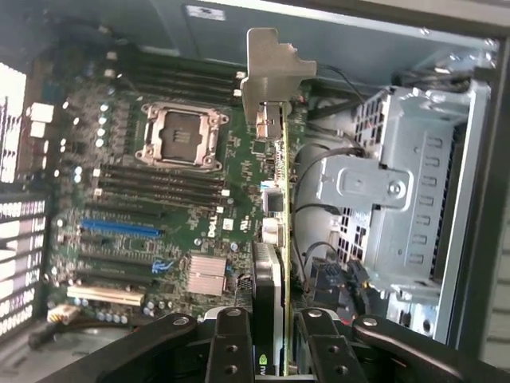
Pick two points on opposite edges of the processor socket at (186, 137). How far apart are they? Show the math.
Actual size: about 8.4 cm
Edges: (145, 132), (216, 142)
Size in the image = sqrt((216 - 145)^2 + (142 - 132)^2) = 72 px
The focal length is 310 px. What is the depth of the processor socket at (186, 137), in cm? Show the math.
Depth = focal length * actual size / size in the image = 310 * 8.4 / 72 = 36.2 cm
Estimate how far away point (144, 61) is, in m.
0.366
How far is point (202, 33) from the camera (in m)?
0.299
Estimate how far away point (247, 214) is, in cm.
37.8
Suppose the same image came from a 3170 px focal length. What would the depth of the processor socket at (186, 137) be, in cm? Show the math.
Depth = focal length * actual size / size in the image = 3170 * 8.4 / 72 = 369.8 cm
